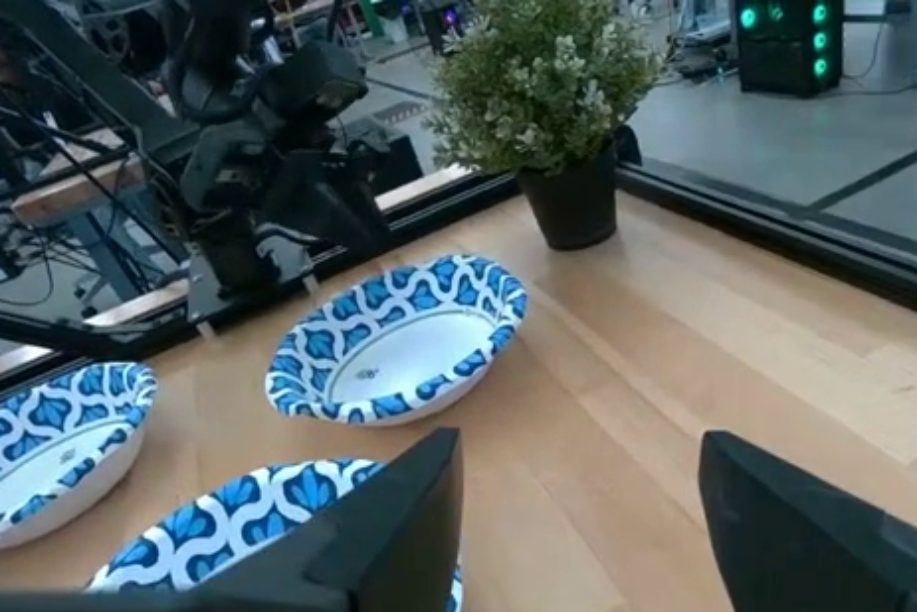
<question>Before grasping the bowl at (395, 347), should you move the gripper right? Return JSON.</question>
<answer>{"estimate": false}</answer>
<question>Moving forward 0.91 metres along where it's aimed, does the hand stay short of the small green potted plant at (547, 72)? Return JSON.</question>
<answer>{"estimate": false}</answer>
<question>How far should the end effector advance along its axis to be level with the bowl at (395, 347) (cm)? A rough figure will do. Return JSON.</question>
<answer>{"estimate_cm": 37}</answer>
